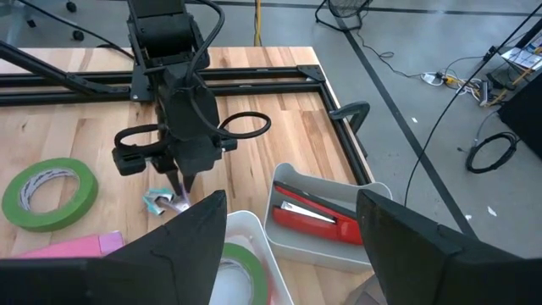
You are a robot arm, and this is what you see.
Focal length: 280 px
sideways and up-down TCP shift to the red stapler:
Right: 1.9 inches; down: 7.5 inches.
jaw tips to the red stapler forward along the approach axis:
11.3 inches.
